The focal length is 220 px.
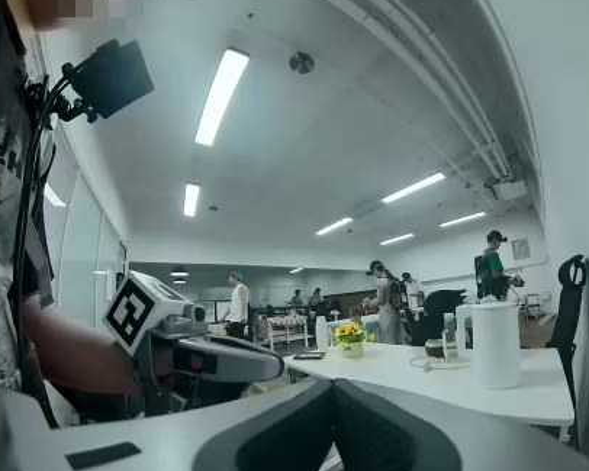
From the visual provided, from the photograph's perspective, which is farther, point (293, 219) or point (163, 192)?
point (293, 219)

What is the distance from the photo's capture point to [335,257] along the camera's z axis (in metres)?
6.034

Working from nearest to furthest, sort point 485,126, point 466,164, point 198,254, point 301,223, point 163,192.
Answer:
point 485,126, point 466,164, point 163,192, point 198,254, point 301,223

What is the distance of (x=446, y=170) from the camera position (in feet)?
12.980

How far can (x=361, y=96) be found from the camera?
106.07 inches

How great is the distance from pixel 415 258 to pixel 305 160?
12.976ft

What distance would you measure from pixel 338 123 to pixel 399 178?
83.99 inches

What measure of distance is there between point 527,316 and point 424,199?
4108mm

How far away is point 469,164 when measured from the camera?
356.8 cm

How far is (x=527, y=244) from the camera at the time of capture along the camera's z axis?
155.84 inches

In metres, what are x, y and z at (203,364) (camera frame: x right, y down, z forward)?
(-0.091, 0.120, 0.185)

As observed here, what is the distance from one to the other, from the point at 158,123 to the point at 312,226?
4.379m

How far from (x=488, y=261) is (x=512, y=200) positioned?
374.4 centimetres

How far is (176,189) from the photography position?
188.05 inches

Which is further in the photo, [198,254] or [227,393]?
[198,254]

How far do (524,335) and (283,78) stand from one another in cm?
588.3

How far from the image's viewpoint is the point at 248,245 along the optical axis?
5.828 metres

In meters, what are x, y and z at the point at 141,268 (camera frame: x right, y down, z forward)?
(-3.903, 0.722, 5.116)

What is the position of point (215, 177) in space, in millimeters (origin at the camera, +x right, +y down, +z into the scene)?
(-1640, -1212, 4543)

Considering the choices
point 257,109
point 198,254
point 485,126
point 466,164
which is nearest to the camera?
point 485,126

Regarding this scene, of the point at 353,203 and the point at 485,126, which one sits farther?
the point at 353,203

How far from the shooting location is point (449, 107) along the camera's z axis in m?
1.725

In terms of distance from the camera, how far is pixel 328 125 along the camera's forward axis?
128.37 inches
